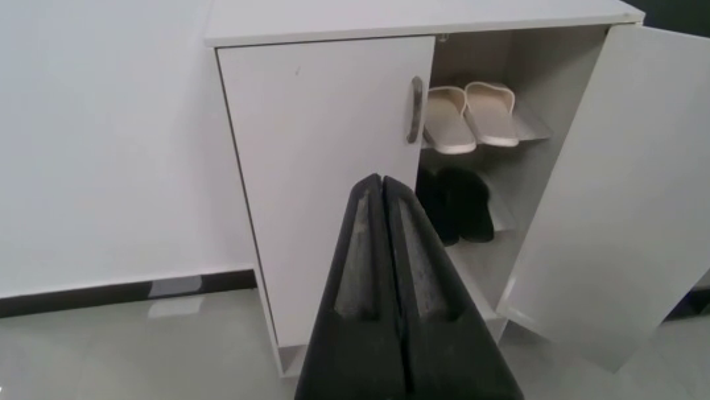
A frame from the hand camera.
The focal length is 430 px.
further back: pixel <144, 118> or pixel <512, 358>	pixel <512, 358>
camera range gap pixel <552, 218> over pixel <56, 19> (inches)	6.6
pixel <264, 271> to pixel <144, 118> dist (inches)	14.1
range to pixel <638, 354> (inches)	43.4
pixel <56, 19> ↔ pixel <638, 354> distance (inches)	57.0
